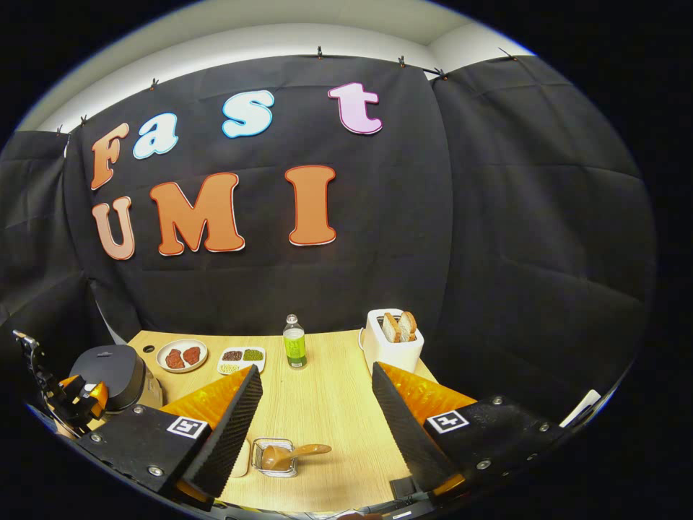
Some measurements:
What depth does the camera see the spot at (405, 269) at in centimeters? 86.7 centimeters.
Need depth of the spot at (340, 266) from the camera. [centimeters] 81.6 centimeters.
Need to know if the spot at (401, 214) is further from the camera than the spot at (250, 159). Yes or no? Yes.
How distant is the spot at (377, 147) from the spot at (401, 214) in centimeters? 28.5 centimeters.
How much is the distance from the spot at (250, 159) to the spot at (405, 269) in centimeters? 72.0 centimeters.
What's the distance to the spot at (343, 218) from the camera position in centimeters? 77.1 centimeters.
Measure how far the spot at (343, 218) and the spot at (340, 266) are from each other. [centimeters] 19.3 centimeters.
